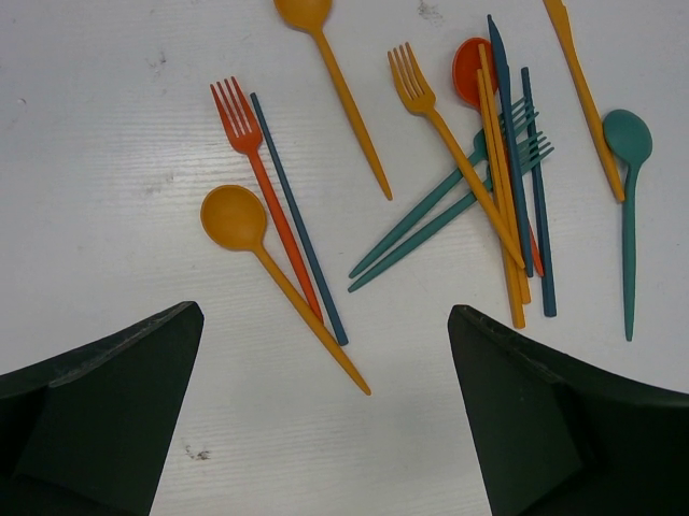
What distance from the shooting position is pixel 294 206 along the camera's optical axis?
0.958 ft

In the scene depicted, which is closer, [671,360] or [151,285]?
[151,285]

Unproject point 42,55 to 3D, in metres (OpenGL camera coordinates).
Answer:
(-0.200, 0.141, -0.279)

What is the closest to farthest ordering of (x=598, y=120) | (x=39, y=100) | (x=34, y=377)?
(x=34, y=377), (x=39, y=100), (x=598, y=120)

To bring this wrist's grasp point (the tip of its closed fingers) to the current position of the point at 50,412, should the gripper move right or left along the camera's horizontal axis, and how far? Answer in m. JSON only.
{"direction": "left", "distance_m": 0.046}

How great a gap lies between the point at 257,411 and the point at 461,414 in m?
0.146

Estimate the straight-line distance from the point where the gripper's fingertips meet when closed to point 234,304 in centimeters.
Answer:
15.7

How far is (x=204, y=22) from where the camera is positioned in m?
0.289

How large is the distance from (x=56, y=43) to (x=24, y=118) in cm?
5.5

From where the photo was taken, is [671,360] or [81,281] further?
[671,360]

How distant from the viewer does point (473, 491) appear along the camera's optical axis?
305mm

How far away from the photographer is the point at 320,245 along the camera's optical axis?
0.972 feet

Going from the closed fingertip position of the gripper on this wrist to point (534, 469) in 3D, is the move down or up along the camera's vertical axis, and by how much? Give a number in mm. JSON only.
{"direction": "down", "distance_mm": 25}

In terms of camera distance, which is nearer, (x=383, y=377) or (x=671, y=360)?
(x=383, y=377)

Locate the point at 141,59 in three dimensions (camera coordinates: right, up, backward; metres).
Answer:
(-0.136, 0.141, -0.285)

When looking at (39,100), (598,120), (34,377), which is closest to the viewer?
(34,377)

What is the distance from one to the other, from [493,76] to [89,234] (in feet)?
0.993

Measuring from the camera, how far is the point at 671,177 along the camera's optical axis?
0.321 metres

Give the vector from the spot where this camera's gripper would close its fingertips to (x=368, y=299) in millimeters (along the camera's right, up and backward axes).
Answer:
(26, -8, -150)

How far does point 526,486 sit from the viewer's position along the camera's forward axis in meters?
0.089

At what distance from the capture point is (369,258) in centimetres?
29.7

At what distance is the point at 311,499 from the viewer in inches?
11.59

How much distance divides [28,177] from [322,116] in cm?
20.2

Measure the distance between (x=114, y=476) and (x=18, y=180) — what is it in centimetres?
26.7

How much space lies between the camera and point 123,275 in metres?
0.284

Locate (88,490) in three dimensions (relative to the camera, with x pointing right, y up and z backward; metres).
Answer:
(-0.051, -0.046, -0.085)

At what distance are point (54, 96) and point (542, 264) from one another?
0.361 metres
